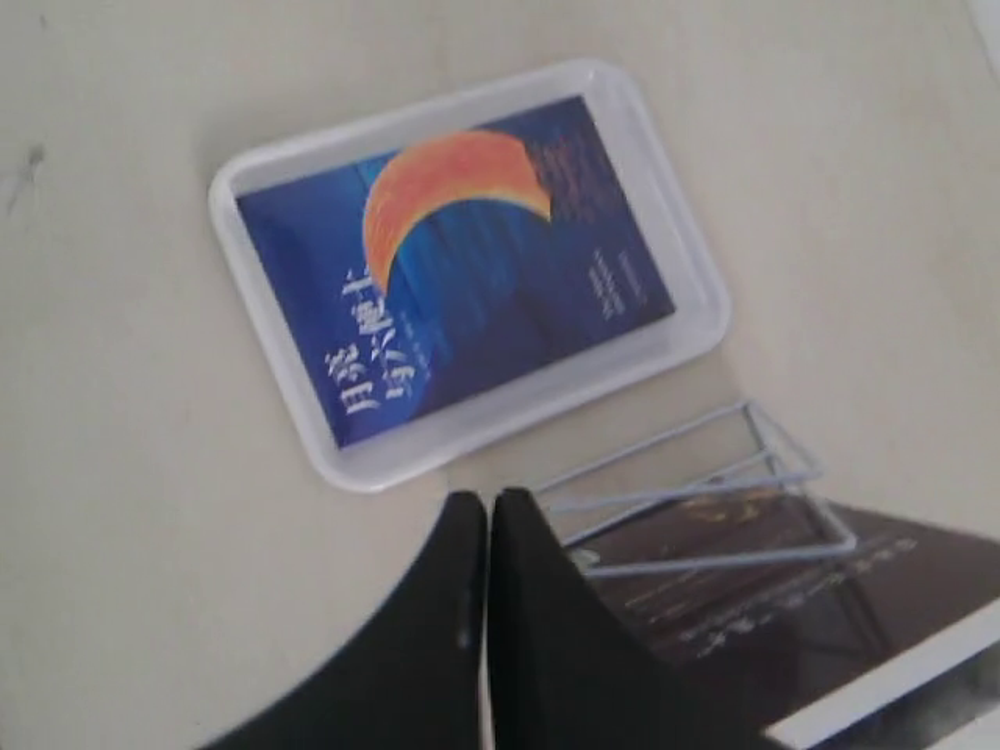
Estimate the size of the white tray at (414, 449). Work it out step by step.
Actual size ≈ 26.2 cm
Edge pixels: (263, 343), (671, 170)
Apparent size = √((671 − 263)² + (343 − 170)²) = 443 px
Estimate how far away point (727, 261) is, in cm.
47.8
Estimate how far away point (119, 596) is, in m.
0.372
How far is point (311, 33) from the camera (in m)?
0.435
